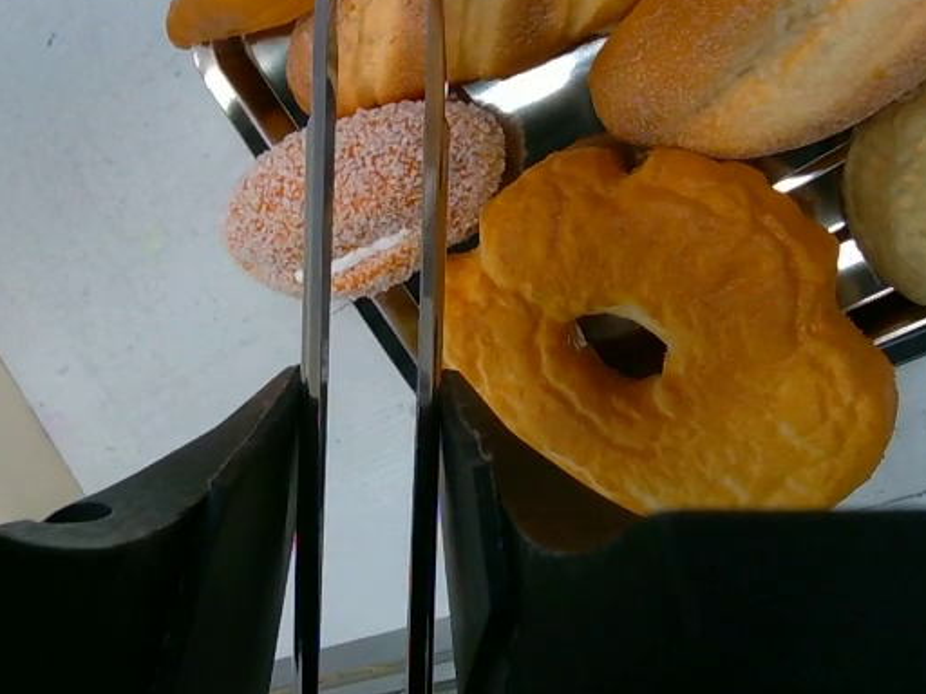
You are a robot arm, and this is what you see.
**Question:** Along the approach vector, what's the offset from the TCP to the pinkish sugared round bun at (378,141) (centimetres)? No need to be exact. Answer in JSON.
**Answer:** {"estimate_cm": 11}

